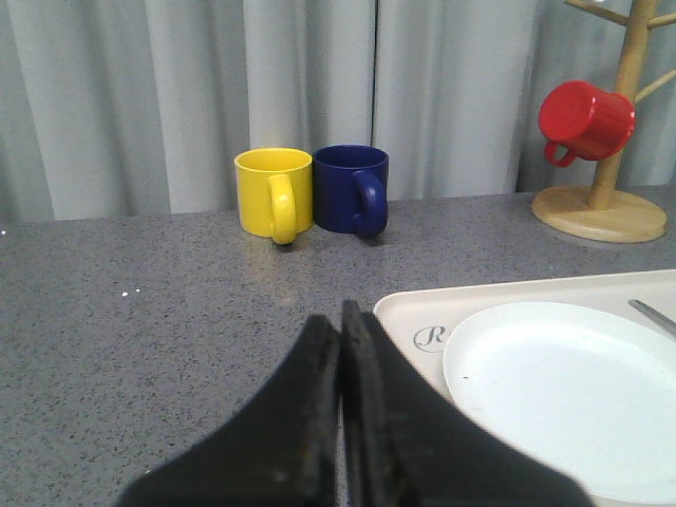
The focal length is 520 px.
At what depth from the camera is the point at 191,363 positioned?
395 millimetres

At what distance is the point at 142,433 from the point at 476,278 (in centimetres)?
32.4

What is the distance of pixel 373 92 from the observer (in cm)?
63.0

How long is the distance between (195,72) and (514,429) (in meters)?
0.489

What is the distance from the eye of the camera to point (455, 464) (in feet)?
0.202

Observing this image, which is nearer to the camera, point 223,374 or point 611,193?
point 223,374

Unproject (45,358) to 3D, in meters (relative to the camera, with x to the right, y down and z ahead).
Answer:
(-0.226, 0.099, 0.403)

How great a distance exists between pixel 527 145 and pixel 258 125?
1.188ft

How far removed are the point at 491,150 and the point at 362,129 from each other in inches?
6.91

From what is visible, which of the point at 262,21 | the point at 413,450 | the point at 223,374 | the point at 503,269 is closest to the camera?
the point at 413,450

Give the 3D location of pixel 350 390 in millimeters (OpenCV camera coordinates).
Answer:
(2, 32, 103)

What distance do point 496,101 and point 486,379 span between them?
1.287 feet

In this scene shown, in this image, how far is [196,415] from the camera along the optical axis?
0.349m

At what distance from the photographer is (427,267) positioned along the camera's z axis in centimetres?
52.8

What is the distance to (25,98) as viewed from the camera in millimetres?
593

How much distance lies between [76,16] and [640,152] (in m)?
0.727

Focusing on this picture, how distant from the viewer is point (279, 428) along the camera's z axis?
2.80 inches

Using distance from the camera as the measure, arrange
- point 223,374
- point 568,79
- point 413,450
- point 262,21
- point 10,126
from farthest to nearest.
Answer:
point 568,79
point 10,126
point 262,21
point 223,374
point 413,450

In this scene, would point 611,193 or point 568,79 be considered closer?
point 611,193

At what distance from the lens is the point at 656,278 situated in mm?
493

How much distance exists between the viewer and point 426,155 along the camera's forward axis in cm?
68.5

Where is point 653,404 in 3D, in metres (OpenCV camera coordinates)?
(0.213, 0.118, 0.354)
